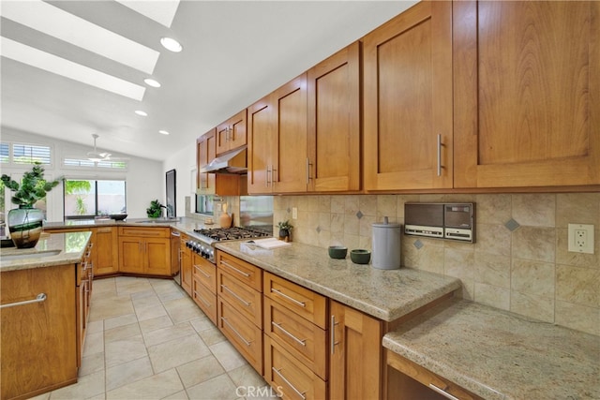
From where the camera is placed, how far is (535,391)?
68cm

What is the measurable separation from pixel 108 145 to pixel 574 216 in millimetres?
8680

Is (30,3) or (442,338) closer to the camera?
(442,338)

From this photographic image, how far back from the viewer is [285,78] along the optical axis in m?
2.28

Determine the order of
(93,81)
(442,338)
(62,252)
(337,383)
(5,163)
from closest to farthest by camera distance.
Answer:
(442,338)
(337,383)
(62,252)
(93,81)
(5,163)

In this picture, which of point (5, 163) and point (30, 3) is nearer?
point (30, 3)

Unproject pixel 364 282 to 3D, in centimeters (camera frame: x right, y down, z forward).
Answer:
(33, 42, 129)

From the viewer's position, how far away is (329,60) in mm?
1562

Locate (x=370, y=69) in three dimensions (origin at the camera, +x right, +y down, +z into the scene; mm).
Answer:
(372, -685, 1329)

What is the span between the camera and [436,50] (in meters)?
1.06

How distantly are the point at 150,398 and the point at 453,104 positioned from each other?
7.95ft

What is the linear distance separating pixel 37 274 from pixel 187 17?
6.42ft

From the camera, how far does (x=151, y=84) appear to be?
9.11 feet

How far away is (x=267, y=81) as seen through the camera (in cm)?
235

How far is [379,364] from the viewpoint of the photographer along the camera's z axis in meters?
1.00

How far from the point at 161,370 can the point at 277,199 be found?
68.2 inches

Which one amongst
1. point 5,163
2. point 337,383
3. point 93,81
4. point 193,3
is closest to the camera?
point 337,383

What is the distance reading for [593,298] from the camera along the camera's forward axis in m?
0.97

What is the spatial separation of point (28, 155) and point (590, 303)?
9676mm

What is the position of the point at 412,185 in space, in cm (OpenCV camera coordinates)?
(51, -7, 115)

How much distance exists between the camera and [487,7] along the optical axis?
3.00 feet

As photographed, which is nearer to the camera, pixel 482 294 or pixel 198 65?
pixel 482 294

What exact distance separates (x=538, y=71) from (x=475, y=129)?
23 centimetres
